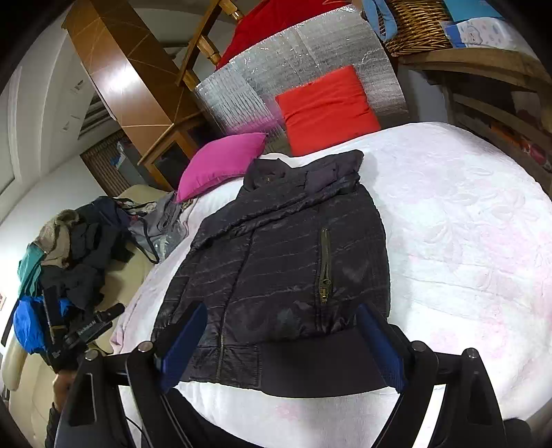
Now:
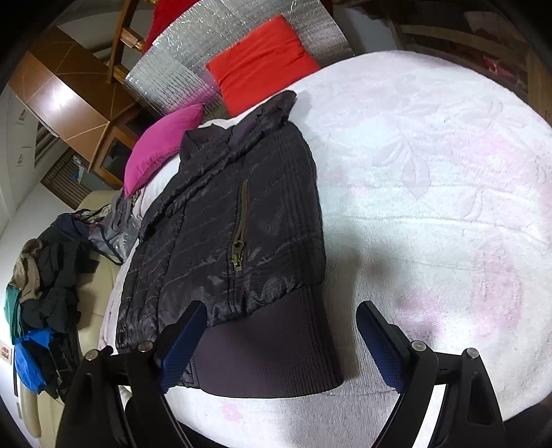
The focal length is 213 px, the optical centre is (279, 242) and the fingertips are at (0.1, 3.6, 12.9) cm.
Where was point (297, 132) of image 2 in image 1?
[369, 198]
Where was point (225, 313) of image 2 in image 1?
[310, 331]
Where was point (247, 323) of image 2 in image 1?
[328, 339]
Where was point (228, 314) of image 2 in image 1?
[313, 332]
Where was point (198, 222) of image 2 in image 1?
[274, 252]
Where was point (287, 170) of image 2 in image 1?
[368, 233]
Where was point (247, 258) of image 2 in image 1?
[333, 293]
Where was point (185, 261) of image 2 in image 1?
[265, 284]
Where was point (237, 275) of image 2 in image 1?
[322, 304]
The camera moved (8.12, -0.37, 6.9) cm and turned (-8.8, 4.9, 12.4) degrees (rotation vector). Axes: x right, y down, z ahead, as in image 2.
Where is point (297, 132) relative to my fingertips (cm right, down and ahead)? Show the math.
Match in image 1: (369, 198)
Lens distortion: too large to triangulate
Depth by eye ≈ 27.3 cm
Right of the camera ≈ 2.6 cm
Down from the camera ≈ -15.7 cm
From the fingertips = (right, down, depth) - fingertips = (2.6, -15.7, 27.3) - (0.1, 3.6, 12.9) = (2.5, -19.3, 14.4) cm
Between the fingers? no
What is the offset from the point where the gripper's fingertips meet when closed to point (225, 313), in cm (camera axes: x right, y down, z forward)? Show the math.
Match in image 1: (310, 331)
Lens distortion: too large to triangulate
Depth by eye ≈ 17.5 cm
Right of the camera ≈ -4.8 cm
Down from the camera ≈ 6.3 cm
From the fingertips = (right, down, depth) - fingertips = (-4.8, 6.3, 17.5) - (0.1, 3.6, 12.9) = (-4.9, 2.7, 4.6) cm
Between the fingers? no
